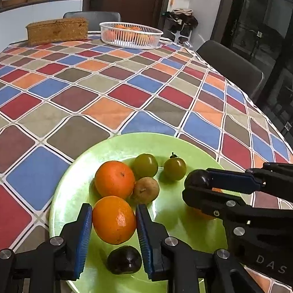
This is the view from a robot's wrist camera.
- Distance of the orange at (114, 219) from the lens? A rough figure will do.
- I'd estimate 100 mm.
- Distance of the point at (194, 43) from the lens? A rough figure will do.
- I'd estimate 1793 mm.
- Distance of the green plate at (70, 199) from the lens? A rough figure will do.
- I'd estimate 149 mm.
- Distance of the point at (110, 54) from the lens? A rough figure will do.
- I'd estimate 497 mm.
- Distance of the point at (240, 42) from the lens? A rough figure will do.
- I'd estimate 1338 mm.
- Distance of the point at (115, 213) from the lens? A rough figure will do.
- I'd estimate 102 mm.
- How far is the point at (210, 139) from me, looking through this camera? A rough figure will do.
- That's 296 mm.
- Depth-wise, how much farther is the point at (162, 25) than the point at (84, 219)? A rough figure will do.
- 1732 mm.
